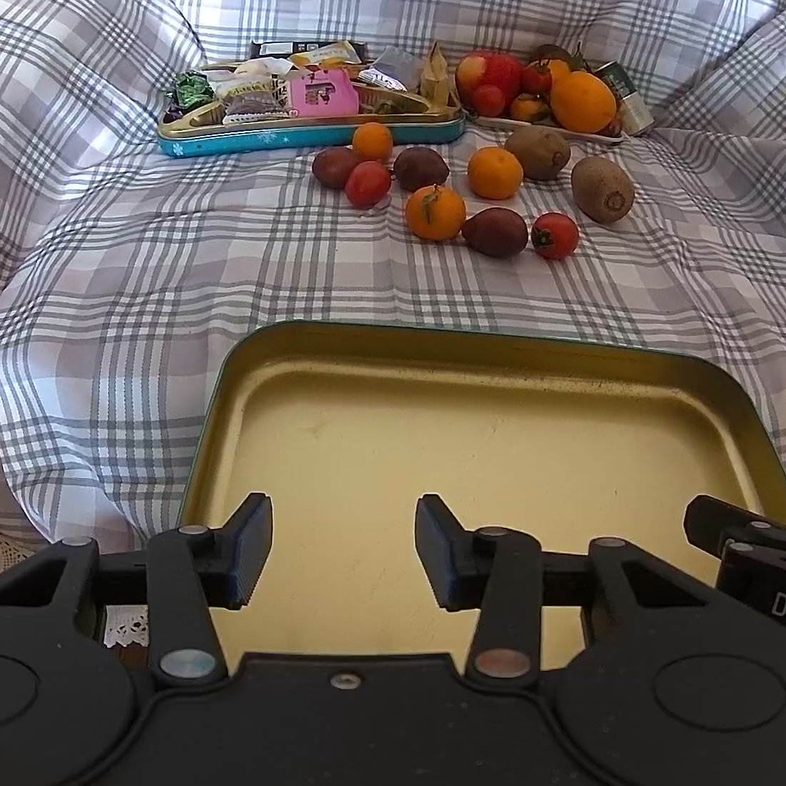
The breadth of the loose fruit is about 43mm.
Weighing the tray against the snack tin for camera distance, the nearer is the tray.
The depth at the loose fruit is 341mm.
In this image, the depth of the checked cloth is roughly 332mm.
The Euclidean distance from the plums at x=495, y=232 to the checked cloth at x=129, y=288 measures 246mm.
